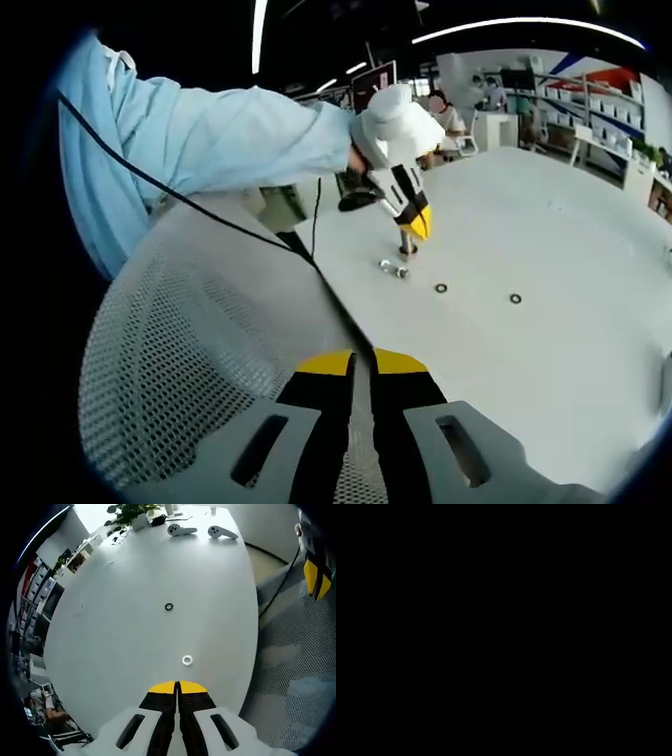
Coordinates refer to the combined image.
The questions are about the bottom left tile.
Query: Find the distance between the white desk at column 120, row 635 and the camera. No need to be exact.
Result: 252 millimetres
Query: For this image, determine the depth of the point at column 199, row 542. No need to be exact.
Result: 321 millimetres
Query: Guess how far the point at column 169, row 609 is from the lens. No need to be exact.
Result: 248 millimetres
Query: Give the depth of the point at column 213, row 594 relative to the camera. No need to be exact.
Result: 241 millimetres
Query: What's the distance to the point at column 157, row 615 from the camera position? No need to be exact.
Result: 249 millimetres
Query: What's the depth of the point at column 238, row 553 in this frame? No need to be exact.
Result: 276 millimetres
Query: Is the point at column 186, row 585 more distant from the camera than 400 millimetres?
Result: no
